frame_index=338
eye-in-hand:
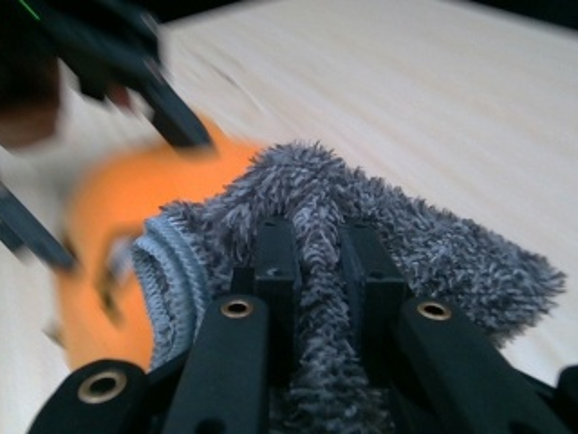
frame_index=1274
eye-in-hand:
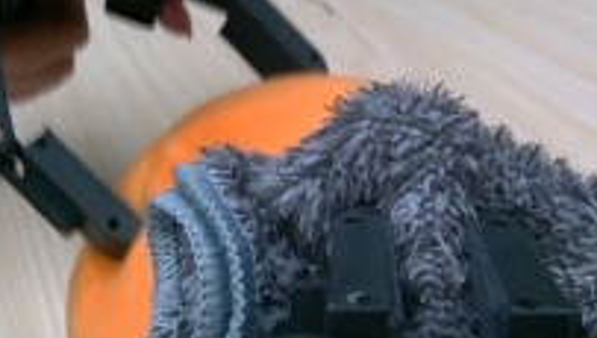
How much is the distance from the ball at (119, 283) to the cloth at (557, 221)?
Approximately 0.102 metres
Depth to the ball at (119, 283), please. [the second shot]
Approximately 0.153 metres
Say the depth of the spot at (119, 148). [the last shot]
Approximately 0.336 metres
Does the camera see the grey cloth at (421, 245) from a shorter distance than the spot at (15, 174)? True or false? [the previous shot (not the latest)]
True
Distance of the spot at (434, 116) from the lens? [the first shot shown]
Approximately 0.362 metres
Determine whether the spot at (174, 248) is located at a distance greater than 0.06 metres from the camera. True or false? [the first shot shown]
True
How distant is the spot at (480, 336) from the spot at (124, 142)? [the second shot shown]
Approximately 0.287 metres
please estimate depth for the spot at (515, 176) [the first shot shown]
Approximately 0.297 metres
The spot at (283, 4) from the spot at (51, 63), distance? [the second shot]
Approximately 0.233 metres
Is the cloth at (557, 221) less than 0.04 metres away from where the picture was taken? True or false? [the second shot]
False
